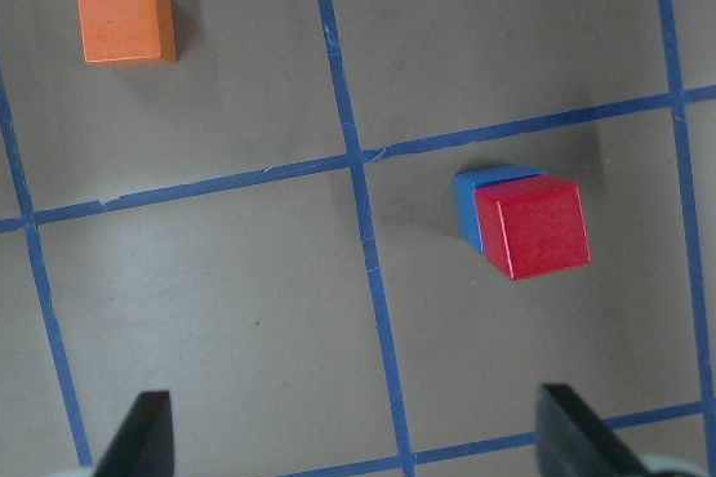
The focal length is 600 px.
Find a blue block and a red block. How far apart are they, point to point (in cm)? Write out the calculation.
Blue block: at (467, 183), depth ≈ 40.7 cm
Red block: at (533, 230), depth ≈ 34.7 cm
Gap across the image ≈ 3.5 cm
Depth gap = 40.7 − 34.7 = 6.0 cm
Distance = √(gap across the image² + depth gap²) = √(3.5² + 6.0²) = 6.9 cm
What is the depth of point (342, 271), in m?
0.449
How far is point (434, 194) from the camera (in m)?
0.442
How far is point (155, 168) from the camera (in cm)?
44.1
